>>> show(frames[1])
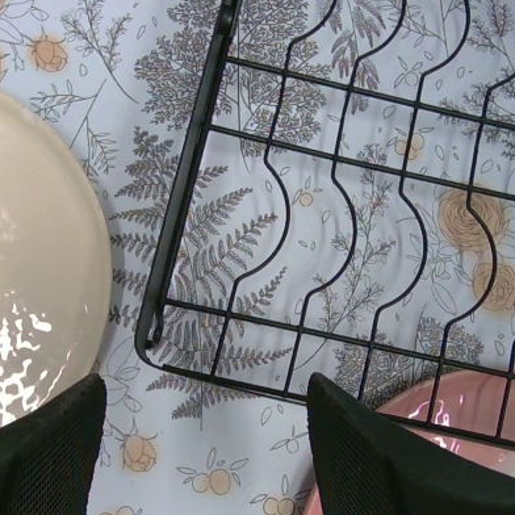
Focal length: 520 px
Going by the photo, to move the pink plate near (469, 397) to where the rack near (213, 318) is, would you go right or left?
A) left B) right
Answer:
A) left
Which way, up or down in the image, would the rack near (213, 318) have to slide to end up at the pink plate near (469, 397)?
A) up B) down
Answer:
B) down
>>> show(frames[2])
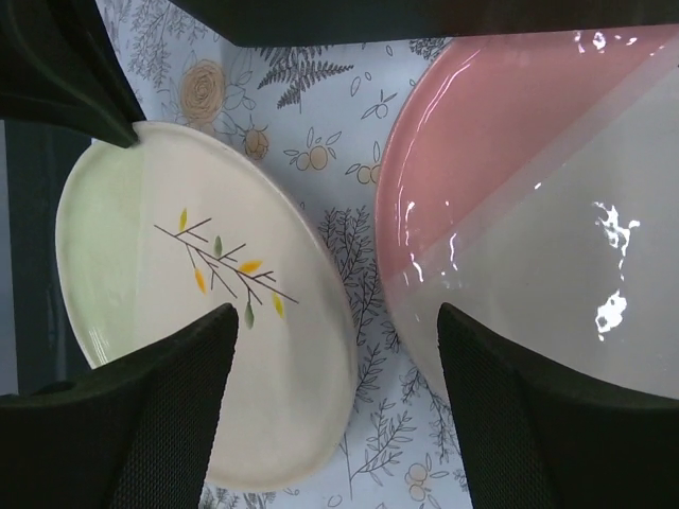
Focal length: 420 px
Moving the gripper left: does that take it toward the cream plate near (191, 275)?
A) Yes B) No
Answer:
A) Yes
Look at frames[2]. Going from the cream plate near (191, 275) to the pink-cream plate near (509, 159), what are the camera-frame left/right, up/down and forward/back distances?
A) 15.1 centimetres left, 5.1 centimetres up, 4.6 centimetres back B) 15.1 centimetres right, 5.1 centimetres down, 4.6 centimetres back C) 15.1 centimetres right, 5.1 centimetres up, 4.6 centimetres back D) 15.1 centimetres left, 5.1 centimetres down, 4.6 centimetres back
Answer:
C) 15.1 centimetres right, 5.1 centimetres up, 4.6 centimetres back
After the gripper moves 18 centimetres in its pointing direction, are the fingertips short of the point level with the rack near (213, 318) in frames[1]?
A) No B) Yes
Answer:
A) No
